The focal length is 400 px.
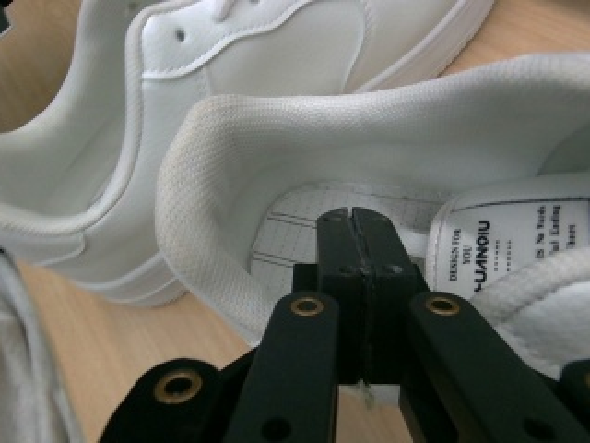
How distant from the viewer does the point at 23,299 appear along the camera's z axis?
10.16 inches

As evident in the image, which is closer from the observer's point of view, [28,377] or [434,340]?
[434,340]

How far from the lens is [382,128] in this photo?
0.348ft

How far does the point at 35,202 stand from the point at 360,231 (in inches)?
6.34

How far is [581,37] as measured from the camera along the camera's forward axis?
0.598 feet

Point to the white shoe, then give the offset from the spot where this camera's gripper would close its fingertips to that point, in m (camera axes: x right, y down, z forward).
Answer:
(233, 56), offset (-0.037, -0.064, 0.030)

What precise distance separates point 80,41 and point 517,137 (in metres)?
0.169

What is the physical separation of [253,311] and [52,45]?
363mm

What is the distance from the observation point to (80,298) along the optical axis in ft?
0.782

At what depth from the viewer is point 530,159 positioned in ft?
0.353

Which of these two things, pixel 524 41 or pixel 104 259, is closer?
pixel 104 259

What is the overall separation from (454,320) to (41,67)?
396 mm

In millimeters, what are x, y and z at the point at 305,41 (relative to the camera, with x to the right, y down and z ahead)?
(4, -70, 155)

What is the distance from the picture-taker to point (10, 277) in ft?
0.892

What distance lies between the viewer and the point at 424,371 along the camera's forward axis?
0.228 feet

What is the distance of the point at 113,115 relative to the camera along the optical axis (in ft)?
0.654

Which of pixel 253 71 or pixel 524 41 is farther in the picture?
pixel 524 41

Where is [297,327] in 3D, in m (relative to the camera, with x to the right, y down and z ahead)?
(0.001, 0.017, 0.066)
